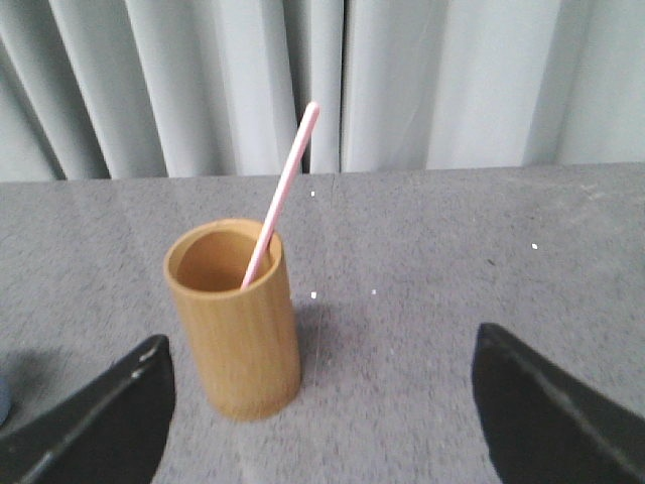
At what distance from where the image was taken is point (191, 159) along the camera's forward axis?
67.8 cm

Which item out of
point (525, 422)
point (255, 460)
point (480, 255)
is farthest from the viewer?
point (480, 255)

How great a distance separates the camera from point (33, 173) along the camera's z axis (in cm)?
70.1

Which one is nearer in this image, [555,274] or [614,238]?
[555,274]

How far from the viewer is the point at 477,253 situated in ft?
1.674

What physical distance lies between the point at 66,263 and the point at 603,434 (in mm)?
578

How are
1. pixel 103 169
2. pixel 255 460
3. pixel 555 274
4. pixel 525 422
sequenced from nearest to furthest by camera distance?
pixel 525 422
pixel 255 460
pixel 555 274
pixel 103 169

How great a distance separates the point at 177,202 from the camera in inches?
24.94

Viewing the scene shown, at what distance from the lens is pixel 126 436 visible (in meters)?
0.088

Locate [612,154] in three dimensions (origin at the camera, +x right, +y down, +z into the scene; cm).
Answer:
(37.3, -10.0, 64.9)

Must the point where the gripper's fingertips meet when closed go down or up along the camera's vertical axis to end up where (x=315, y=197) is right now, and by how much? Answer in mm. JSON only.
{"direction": "up", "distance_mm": 75}

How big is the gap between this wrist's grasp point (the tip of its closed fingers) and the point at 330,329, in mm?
329

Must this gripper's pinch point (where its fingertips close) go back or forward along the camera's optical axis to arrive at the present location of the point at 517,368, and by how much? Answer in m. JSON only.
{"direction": "back", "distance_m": 0.025}

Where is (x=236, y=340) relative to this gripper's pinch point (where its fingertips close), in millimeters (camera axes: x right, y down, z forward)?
(-58, 38, 199)

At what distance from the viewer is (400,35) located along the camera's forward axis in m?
0.575

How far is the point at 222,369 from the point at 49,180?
522mm

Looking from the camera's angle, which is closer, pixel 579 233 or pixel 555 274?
pixel 555 274

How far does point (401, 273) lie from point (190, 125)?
13.79 inches

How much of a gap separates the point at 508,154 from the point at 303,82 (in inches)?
11.00

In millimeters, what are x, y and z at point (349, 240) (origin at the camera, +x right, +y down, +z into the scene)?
(26, 10, 545)

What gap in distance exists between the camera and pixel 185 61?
2.009ft

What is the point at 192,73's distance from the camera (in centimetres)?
62.5

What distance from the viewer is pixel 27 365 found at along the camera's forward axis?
0.432 meters

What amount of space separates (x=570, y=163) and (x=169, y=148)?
0.542m

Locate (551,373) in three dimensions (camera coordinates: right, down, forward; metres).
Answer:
(0.040, 0.025, 0.089)

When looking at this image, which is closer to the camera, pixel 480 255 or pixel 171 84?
pixel 480 255

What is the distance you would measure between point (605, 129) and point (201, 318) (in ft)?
1.886
